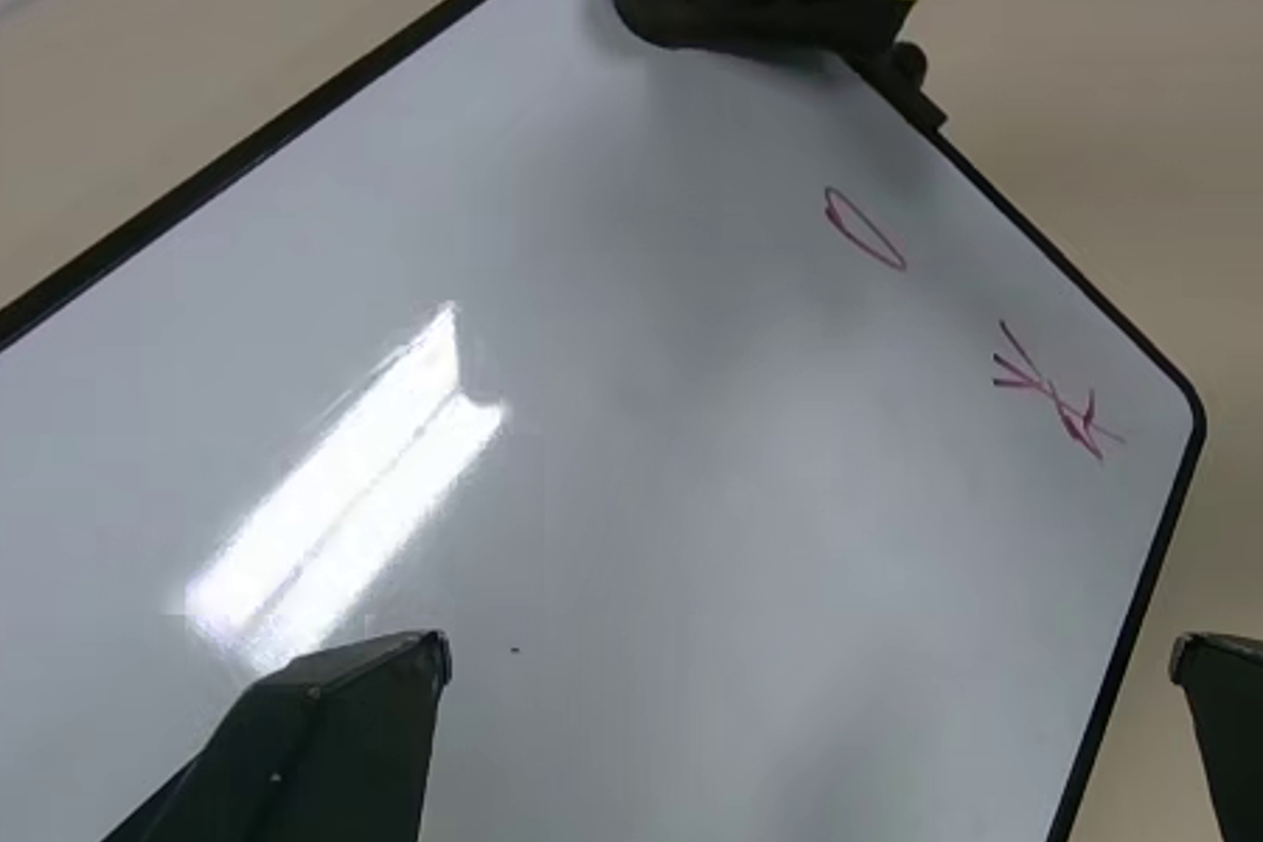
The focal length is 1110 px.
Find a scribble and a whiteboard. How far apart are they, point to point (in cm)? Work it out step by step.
Scribble: at (840, 203), depth ≈ 21.1 cm
Whiteboard: at (627, 366), depth ≈ 17.7 cm
Offset across the image ≈ 5.3 cm
Depth offset = 21.1 - 17.7 = 3.4 cm
Distance = sqrt(offset across the image^2 + depth offset^2) = sqrt(5.3^2 + 3.4^2) = 6.3 cm
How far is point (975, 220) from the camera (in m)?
0.229
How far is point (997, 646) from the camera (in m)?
0.198
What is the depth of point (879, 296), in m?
0.210
